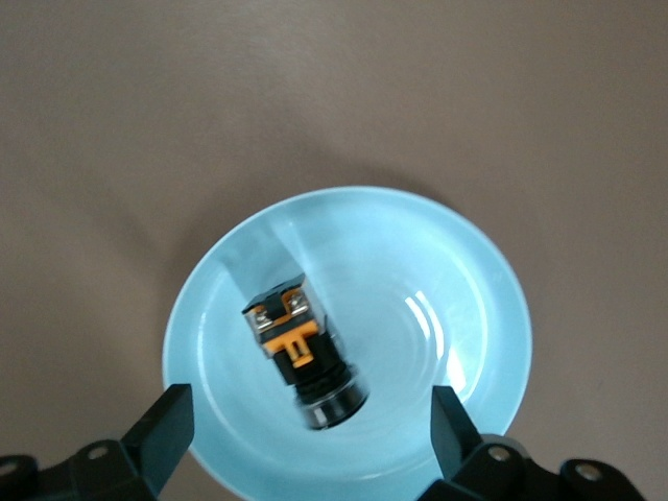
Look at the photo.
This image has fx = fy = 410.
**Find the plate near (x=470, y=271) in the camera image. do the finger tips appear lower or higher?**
lower

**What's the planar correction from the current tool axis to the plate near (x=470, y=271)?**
3.1 inches to the right, 1.9 inches up

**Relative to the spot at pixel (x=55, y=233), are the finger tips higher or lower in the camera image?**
lower

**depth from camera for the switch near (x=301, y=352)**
7.1 inches

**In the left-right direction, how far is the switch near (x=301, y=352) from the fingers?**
0.2 inches to the left

